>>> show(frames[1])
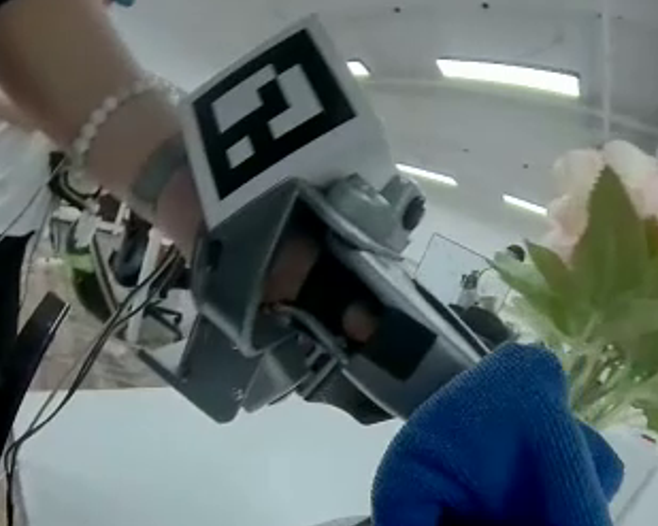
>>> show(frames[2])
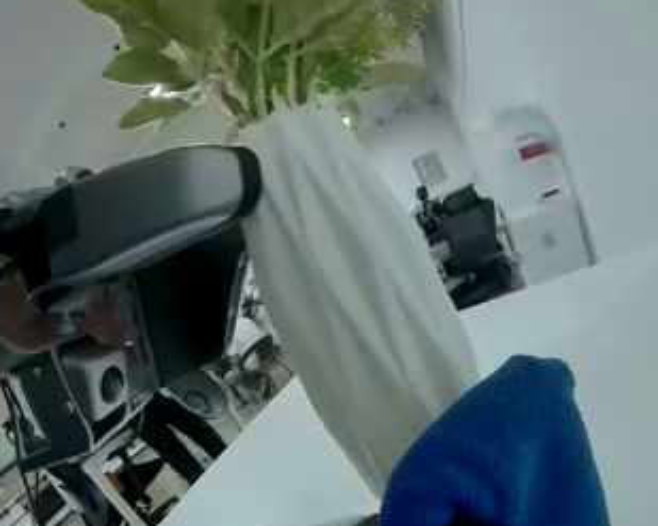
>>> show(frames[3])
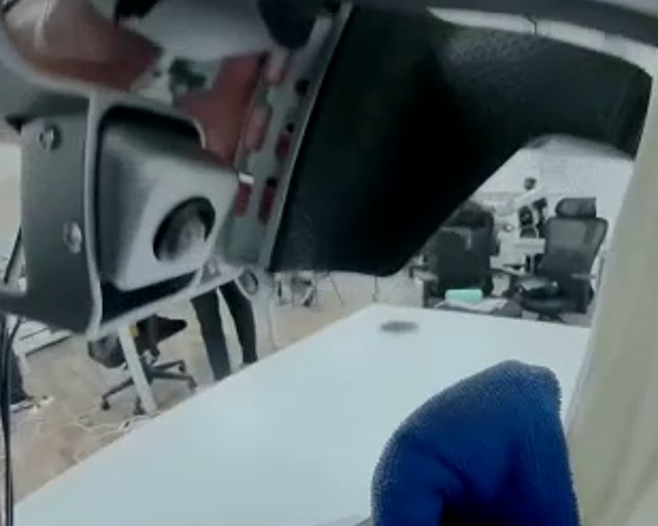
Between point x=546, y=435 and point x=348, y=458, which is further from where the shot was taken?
Of point x=348, y=458 and point x=546, y=435, the one with the larger depth is point x=348, y=458.
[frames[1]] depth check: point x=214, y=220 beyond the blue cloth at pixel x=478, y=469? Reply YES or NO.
YES
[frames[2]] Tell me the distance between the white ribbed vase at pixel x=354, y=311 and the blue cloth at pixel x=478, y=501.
Straight-line distance, the white ribbed vase at pixel x=354, y=311 to the blue cloth at pixel x=478, y=501: 0.069 m.
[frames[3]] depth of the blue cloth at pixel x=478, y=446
The camera sees the blue cloth at pixel x=478, y=446 at a depth of 0.054 m.
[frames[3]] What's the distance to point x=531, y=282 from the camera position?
Point x=531, y=282 has a depth from the camera of 2.049 m.
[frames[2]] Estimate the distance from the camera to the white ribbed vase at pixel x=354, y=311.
The white ribbed vase at pixel x=354, y=311 has a depth from the camera of 0.102 m.
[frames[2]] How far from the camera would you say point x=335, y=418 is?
Along the camera's viewing axis, point x=335, y=418 is 0.114 m out.
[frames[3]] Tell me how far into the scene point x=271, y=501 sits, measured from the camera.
The camera sees point x=271, y=501 at a depth of 0.176 m.
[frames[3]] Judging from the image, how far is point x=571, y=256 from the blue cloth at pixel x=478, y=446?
Point x=571, y=256 and the blue cloth at pixel x=478, y=446 are 2.614 m apart.
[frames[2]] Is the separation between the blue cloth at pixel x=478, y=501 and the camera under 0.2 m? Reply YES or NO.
YES
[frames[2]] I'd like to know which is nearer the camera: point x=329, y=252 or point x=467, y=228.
Between point x=329, y=252 and point x=467, y=228, the lens is nearest to point x=329, y=252.
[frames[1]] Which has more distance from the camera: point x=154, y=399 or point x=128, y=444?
Measured from the camera, the farther of point x=128, y=444 and point x=154, y=399 is point x=154, y=399.
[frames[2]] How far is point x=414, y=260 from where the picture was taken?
Looking through the camera, point x=414, y=260 is about 0.109 m away.
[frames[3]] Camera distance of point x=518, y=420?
Point x=518, y=420 is at a depth of 0.053 m.
